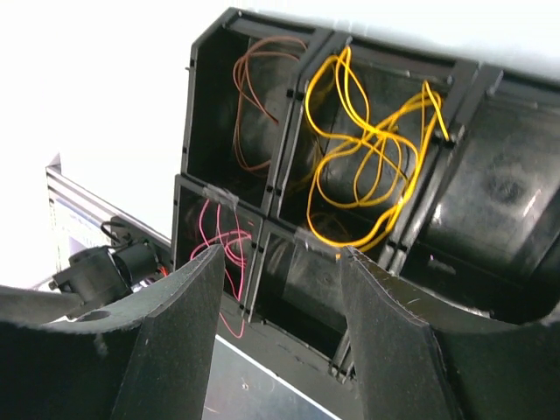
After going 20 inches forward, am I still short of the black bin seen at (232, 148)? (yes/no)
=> No.
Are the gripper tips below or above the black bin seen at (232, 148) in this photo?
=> Below.
